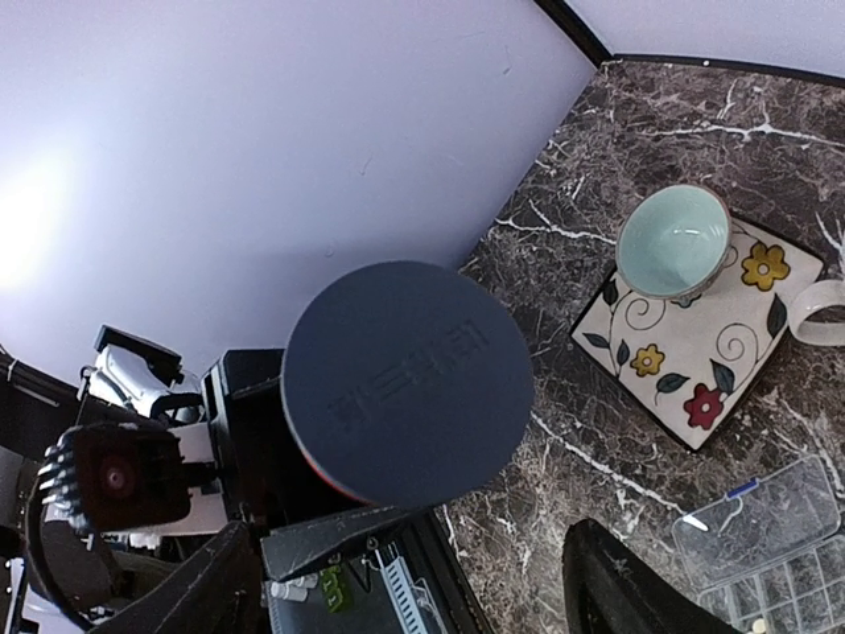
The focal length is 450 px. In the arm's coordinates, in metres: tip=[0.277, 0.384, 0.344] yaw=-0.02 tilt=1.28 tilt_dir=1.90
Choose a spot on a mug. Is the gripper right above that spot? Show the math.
Mug: pixel (799, 313)
Spot straight below the gripper: (729, 556)
Gap right in the image ≈ 0.115 m
Gap up in the image ≈ 0.114 m
Image right, in the arm's axes = (cos(yaw), sin(yaw)) = (cos(-0.02), sin(-0.02)) = (1.000, -0.020)
Image up, in the arm's axes = (-sin(yaw), cos(yaw)) = (0.020, 1.000)
Move = gap right × image right + gap up × image up = 0.115 × (1.000, -0.020) + 0.114 × (0.020, 1.000) = (0.117, 0.112) m
New position = tip + move = (0.277, 0.384) + (0.117, 0.112) = (0.394, 0.496) m
Distance to move = √(0.117² + 0.112²) = 0.162 m
Lined up (within 0.02 m)? 0.162 ≥ 0.02, so no
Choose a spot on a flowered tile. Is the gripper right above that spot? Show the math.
Flowered tile: pixel (688, 357)
Spot straight below the gripper: (729, 556)
Gap right in the image ≈ 0.015 m (measured parallel to the ground, though from here the point appears left of the landing spot)
Gap up in the image ≈ 0.181 m
Image right, in the arm's axes = (cos(yaw), sin(yaw)) = (cos(-0.02), sin(-0.02)) = (1.000, -0.020)
Image up, in the arm's axes = (-sin(yaw), cos(yaw)) = (0.020, 1.000)
Move = gap right × image right + gap up × image up = 0.015 × (1.000, -0.020) + 0.181 × (0.020, 1.000) = (0.019, 0.181) m
New position = tip + move = (0.277, 0.384) + (0.019, 0.181) = (0.296, 0.565) m
Distance to move = √(0.019² + 0.181²) = 0.182 m
Lined up (within 0.02 m)? 0.182 ≥ 0.02, so no
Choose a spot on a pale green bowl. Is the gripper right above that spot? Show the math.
Pale green bowl: pixel (674, 243)
Spot straight below the gripper: (729, 556)
Gap right in the image ≈ 0.053 m (measured parallel to the ground, though from here the point appears left of the landing spot)
Gap up in the image ≈ 0.280 m
Image right, in the arm's axes = (cos(yaw), sin(yaw)) = (cos(-0.02), sin(-0.02)) = (1.000, -0.020)
Image up, in the arm's axes = (-sin(yaw), cos(yaw)) = (0.020, 1.000)
Move = gap right × image right + gap up × image up = 0.053 × (1.000, -0.020) + 0.280 × (0.020, 1.000) = (0.059, 0.279) m
New position = tip + move = (0.277, 0.384) + (0.059, 0.279) = (0.336, 0.663) m
Distance to move = √(0.059² + 0.279²) = 0.285 m
Lined up (within 0.02 m)? 0.285 ≥ 0.02, so no
